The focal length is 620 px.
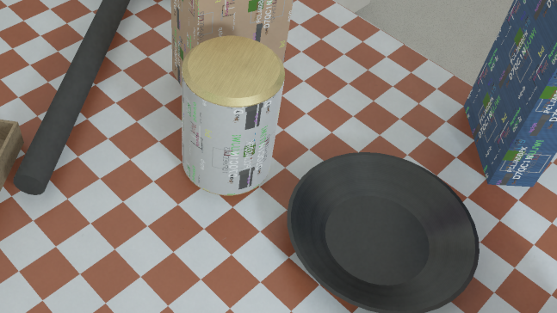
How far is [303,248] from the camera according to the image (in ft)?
1.503

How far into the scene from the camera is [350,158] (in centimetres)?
51.7

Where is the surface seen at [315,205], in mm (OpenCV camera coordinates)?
(29, 39, 494)

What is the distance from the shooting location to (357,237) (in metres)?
0.487

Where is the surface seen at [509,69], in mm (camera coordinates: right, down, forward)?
(185, -70, 512)

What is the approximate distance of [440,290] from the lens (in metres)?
0.452

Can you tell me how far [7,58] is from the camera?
1.893 ft

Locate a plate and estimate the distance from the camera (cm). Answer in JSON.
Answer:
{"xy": [383, 233], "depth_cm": 49.3}

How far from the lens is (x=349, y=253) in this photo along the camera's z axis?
47.7cm

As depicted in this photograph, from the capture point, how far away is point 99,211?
1.573 feet

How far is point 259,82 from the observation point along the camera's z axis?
1.422ft

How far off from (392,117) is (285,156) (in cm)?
11.5
